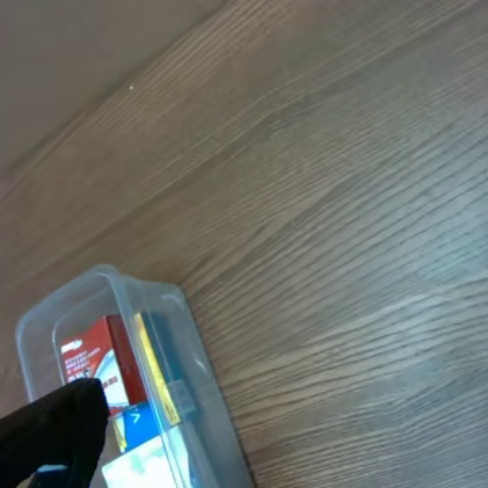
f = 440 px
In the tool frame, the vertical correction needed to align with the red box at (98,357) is 19.6 cm down.
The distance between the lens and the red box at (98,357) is 40.9 cm.
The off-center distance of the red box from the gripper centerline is 19.9 cm to the left.
